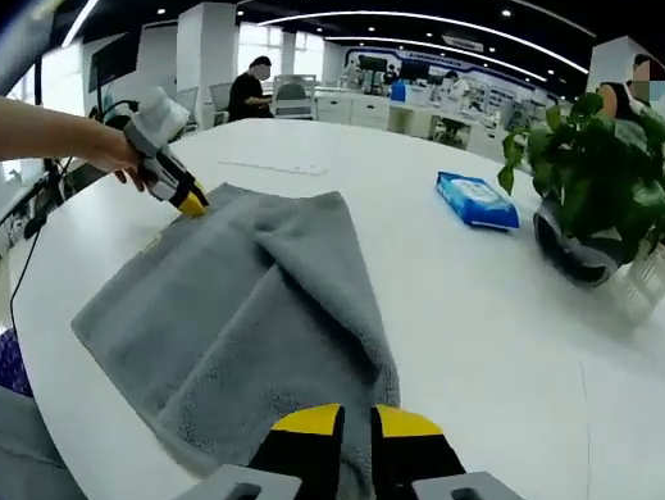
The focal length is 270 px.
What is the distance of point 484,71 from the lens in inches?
171.81

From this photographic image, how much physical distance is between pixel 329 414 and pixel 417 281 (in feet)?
0.696

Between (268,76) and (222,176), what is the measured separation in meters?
2.302

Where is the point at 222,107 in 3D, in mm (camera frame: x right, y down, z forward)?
(-1139, -1486, 2339)

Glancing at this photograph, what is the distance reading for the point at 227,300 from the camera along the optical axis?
22.7cm

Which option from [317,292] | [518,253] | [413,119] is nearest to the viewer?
[317,292]

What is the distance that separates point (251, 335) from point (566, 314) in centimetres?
35.6

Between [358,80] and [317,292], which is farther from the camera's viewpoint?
[358,80]

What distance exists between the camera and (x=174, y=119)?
0.883 feet

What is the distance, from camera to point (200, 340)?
7.62 inches

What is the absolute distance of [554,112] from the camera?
313mm

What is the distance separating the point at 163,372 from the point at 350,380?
0.152 metres

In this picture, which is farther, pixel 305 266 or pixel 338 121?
pixel 338 121

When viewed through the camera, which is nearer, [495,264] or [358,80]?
[495,264]

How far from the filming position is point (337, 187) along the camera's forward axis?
18.40 inches

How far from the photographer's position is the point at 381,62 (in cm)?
450.3

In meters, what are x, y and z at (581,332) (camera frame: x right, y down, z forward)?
(0.299, 0.091, 0.211)

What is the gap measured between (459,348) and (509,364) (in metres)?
0.053

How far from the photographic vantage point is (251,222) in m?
0.331

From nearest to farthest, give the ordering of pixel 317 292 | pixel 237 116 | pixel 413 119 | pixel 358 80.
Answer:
pixel 317 292 < pixel 237 116 < pixel 413 119 < pixel 358 80

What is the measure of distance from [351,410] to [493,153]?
263.4cm

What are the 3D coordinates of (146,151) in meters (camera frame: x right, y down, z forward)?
(-0.235, -0.130, 0.267)

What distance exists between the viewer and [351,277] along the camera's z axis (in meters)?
0.246
